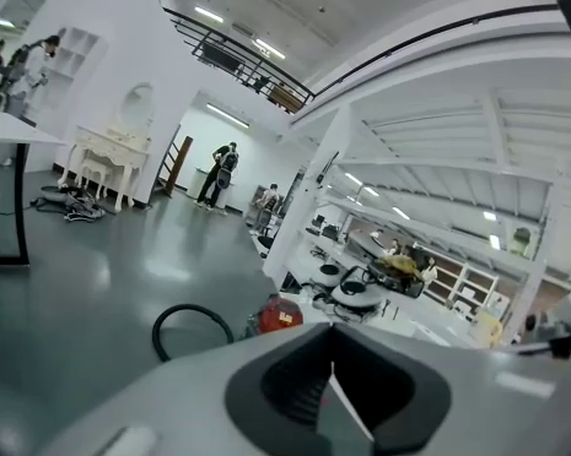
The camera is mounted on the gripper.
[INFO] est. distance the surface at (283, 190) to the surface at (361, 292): 498.8cm
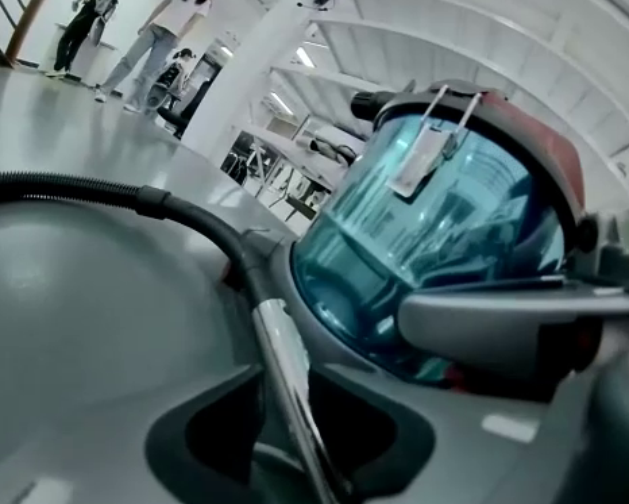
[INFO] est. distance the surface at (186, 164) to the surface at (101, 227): 67.6cm
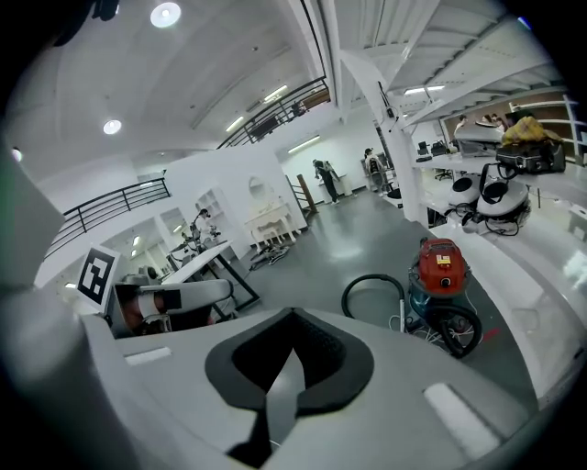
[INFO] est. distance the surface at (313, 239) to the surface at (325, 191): 284.5cm
